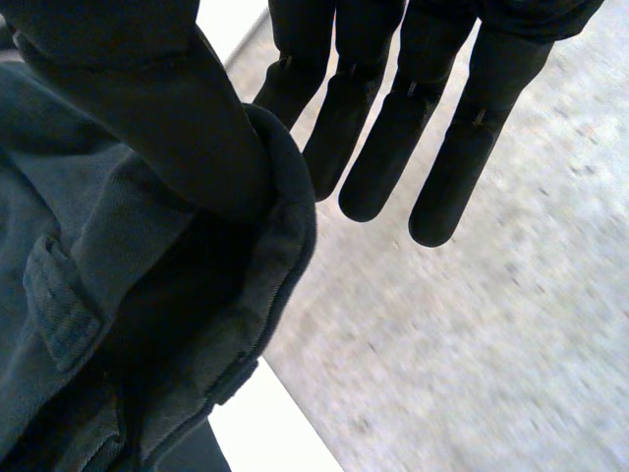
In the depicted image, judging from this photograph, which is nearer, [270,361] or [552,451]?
[552,451]

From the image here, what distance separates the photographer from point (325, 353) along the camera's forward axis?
0.657 meters

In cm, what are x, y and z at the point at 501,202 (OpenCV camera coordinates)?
(29.1, -4.7, 58.8)

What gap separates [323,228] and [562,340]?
1.305 ft

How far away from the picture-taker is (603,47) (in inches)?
22.60

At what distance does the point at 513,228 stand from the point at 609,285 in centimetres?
13.9

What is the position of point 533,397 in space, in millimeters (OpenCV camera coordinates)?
(299, 222, 516)

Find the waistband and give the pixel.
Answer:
(118, 256)

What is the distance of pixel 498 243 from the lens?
578 mm

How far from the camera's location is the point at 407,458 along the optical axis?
0.565 metres

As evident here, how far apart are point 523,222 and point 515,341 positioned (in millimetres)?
173

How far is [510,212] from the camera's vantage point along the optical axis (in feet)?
1.902

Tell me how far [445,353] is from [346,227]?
25.8 cm

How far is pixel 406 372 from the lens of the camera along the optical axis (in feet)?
1.948

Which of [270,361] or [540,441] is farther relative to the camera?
[270,361]

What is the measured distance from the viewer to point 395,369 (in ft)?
1.976

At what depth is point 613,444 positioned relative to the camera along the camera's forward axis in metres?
0.470
